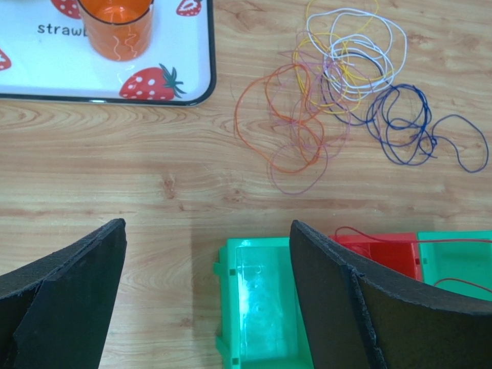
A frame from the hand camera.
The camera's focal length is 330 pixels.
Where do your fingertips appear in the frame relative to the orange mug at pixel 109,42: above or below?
In the frame, the fingertips are below the orange mug at pixel 109,42.
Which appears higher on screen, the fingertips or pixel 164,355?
The fingertips are higher in the photo.
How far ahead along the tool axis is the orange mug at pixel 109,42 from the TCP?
Roughly 308 mm ahead of the tips.
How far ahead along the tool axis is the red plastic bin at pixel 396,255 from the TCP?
Roughly 125 mm ahead of the tips.
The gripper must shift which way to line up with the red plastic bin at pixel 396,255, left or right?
Looks like right.
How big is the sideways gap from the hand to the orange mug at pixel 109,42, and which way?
Best guess: 122 mm to the left.
